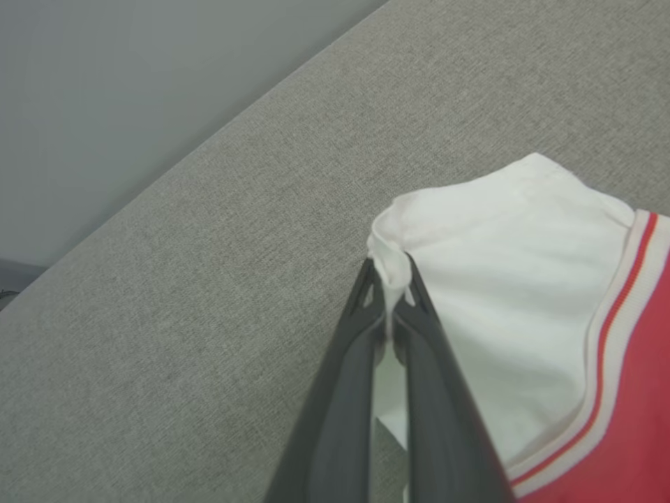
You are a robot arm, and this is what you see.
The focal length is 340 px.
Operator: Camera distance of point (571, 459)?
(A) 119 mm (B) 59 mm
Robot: (A)
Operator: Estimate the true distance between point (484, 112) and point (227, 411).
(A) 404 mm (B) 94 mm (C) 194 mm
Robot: (C)
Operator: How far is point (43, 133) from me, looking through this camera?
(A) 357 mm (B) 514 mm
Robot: (A)
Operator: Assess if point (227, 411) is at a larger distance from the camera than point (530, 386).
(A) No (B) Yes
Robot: (B)
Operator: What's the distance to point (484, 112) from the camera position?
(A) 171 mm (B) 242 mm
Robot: (A)
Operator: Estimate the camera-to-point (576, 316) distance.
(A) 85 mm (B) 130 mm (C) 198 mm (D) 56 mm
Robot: (B)
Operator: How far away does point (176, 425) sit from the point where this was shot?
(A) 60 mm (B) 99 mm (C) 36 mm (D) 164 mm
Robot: (D)
